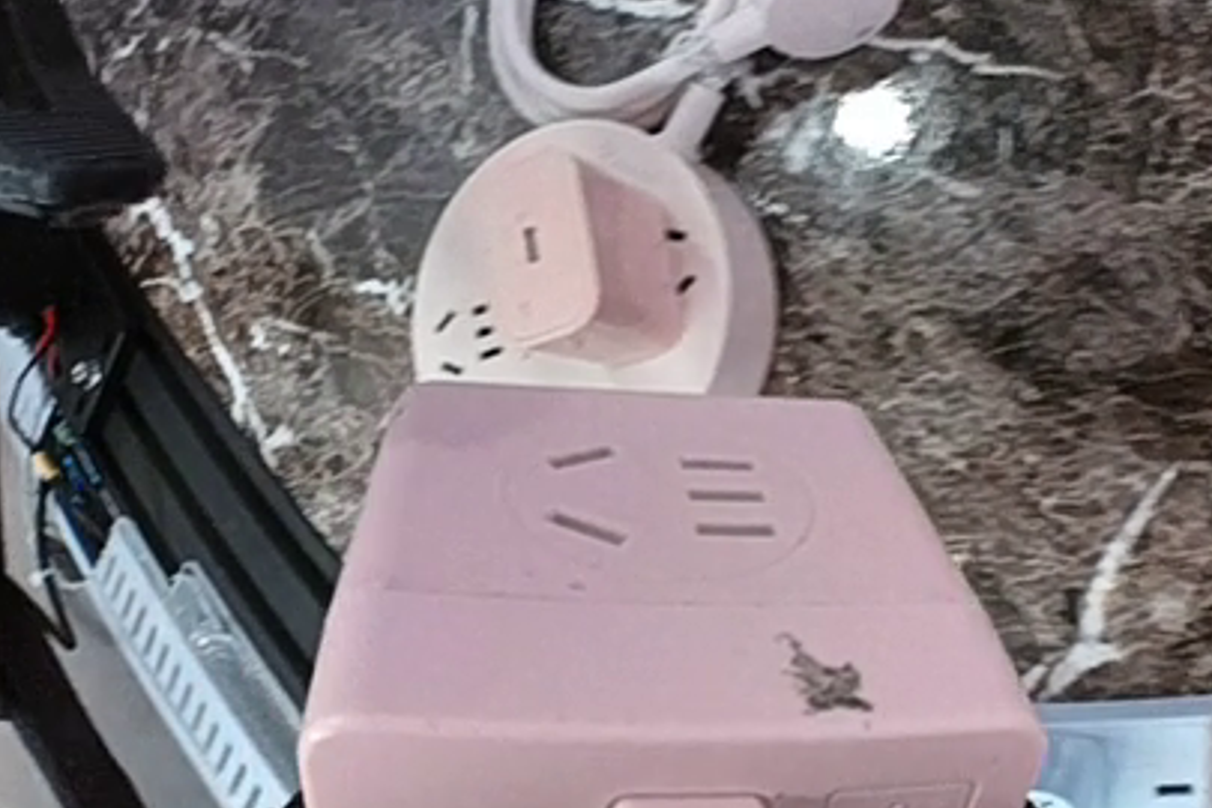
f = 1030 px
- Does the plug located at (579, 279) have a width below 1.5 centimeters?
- no
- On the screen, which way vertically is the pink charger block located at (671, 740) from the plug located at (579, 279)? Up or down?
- down
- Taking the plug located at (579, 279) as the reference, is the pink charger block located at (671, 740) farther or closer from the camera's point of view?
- closer
